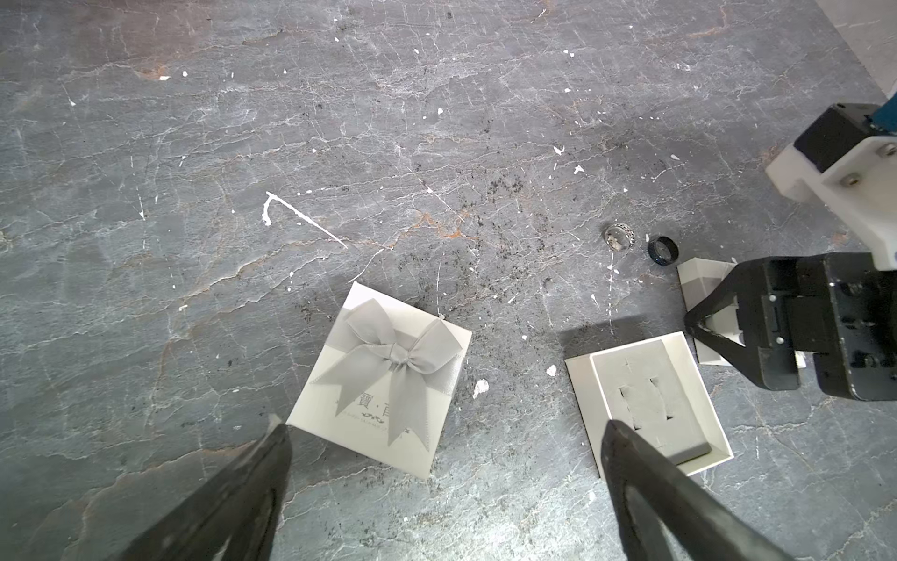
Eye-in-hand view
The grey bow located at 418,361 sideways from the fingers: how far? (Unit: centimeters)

1.5cm to the left

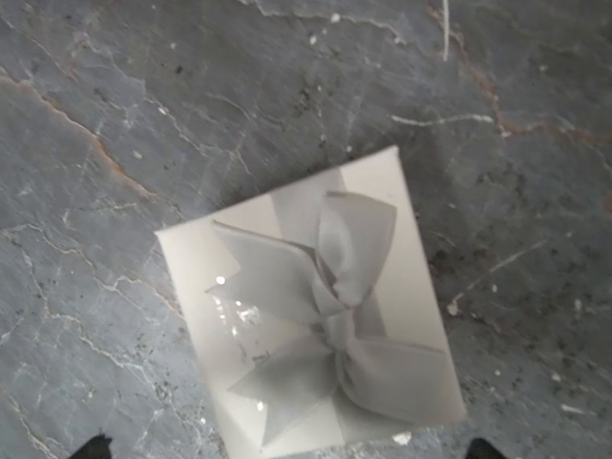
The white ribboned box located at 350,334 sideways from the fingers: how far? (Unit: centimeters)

1.5cm to the right

